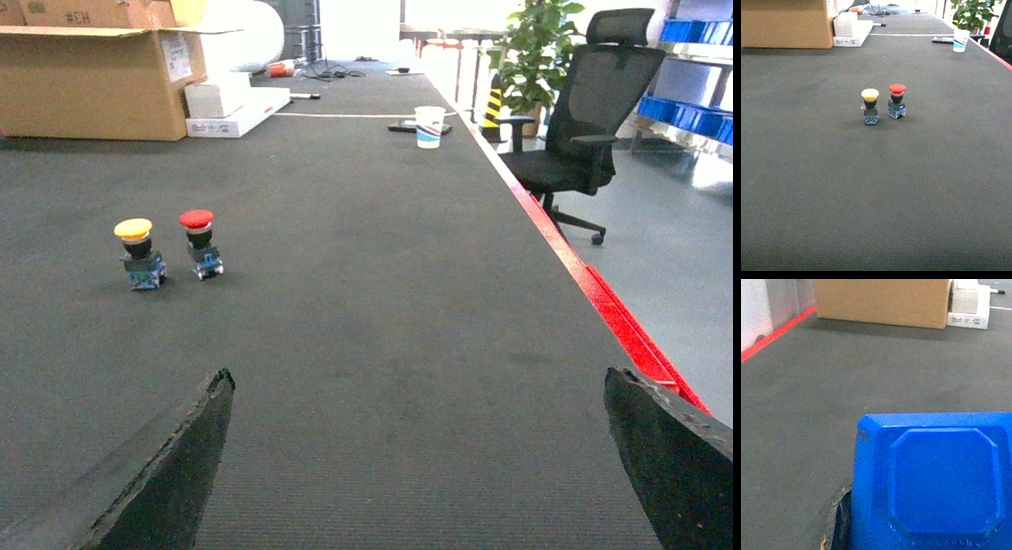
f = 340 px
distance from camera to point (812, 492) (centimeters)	51.1
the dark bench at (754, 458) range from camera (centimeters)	58.5
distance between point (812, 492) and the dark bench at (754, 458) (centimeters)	13.8
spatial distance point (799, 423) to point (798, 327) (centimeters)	58.8
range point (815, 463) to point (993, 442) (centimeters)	51.1
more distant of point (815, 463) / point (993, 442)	point (815, 463)
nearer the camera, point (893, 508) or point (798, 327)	point (893, 508)
